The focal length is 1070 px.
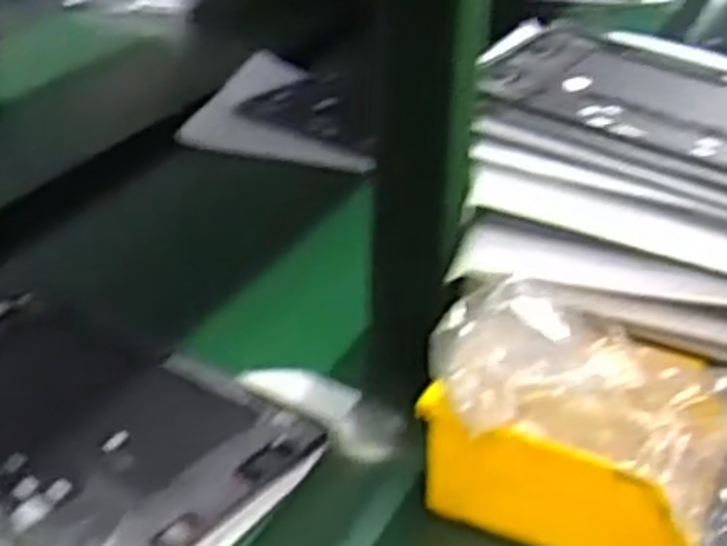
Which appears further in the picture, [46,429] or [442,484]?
[46,429]

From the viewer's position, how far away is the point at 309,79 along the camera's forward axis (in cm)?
109.7

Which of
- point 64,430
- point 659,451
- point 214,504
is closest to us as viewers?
point 659,451

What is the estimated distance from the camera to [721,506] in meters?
0.474

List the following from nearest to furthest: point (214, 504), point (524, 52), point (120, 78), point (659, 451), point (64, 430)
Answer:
point (659, 451)
point (214, 504)
point (64, 430)
point (524, 52)
point (120, 78)

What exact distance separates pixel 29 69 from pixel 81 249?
0.564 meters

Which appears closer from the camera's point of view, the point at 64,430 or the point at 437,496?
the point at 437,496

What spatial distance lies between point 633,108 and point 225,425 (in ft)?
0.951

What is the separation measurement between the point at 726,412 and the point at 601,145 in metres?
0.159

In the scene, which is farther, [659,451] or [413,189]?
[413,189]

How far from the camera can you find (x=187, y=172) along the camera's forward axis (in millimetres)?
789

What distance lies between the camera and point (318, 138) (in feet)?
3.158

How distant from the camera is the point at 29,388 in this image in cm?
61.9

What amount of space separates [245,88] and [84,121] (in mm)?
280

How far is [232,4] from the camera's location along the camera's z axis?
1502mm

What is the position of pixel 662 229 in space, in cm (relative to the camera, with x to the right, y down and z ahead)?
(16.5, -2.4, 58.0)

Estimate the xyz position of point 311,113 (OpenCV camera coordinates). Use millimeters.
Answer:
(-48, -150, 1008)

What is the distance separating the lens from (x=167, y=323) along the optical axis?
0.669m

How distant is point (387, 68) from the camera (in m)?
0.518

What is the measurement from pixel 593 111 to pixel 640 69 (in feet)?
0.299

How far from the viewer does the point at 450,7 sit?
491 mm

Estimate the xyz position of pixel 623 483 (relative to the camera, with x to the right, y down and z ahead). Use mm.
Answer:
(116, 94, 468)

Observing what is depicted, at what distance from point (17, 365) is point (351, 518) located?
23.7cm
